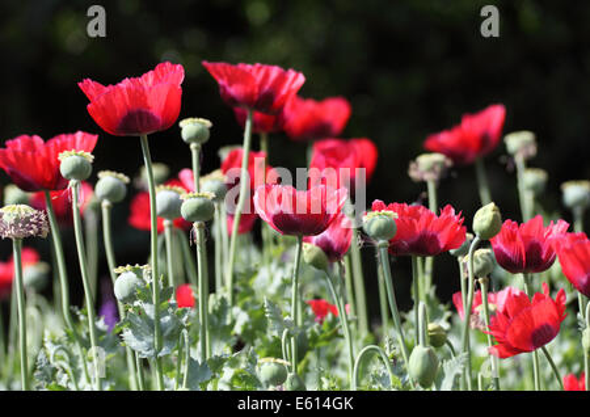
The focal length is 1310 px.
What distance is the spot at (523, 261) from the camera at?
Options: 46.1in | 28.7in
-> 46.1in
Range to the hairy flower bud at pixel (487, 222)?
Options: 95.3in | 44.1in
-> 44.1in
Quick sanity check: the poppy stem at pixel (152, 258) more than 90in out from the camera?
Options: No | Yes
-> No
What's the additional depth of the spot at (248, 323) compared with the spot at (159, 79)?
Options: 10.9in | 21.1in
-> 10.9in
Depth estimate for the magenta poppy flower at pixel (137, 101), please.
Options: 19.8in | 45.2in | 29.9in
-> 45.2in
Tell me the distance from the viewpoint to the spot at (143, 329).
Options: 93.0in | 45.6in
-> 45.6in
What's the distance between the spot at (248, 323) and the poppy stem at pixel (152, 258)?
Options: 23.2in | 13.4in
-> 13.4in
